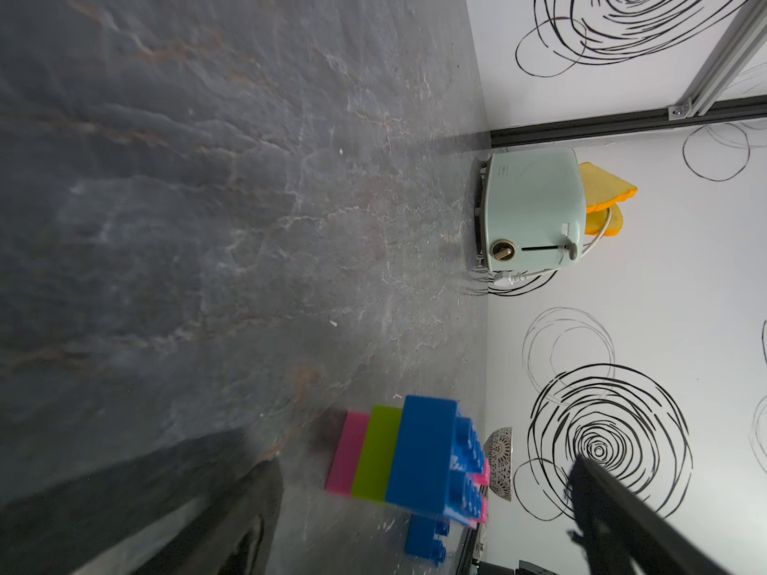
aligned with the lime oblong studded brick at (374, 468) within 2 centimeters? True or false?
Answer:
false
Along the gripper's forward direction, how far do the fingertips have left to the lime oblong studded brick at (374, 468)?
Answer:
I'd say 1.8 centimeters.
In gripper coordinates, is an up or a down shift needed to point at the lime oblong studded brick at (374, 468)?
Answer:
It's down in the gripper's frame.
